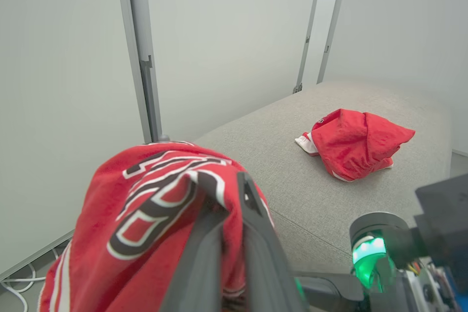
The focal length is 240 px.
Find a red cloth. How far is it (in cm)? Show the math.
Position in the image: (358, 138)
Endpoints: (343, 179), (370, 113)
Size in the image = √((370 − 343)² + (179 − 113)²) = 71 px
Physical size ≈ 12.9 cm
Distance from the camera = focal length × physical size / size in the image = 240 × 12.9 / 71 = 43.6 cm
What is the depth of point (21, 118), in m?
0.489
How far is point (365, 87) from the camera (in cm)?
100.5
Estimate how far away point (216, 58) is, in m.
0.888
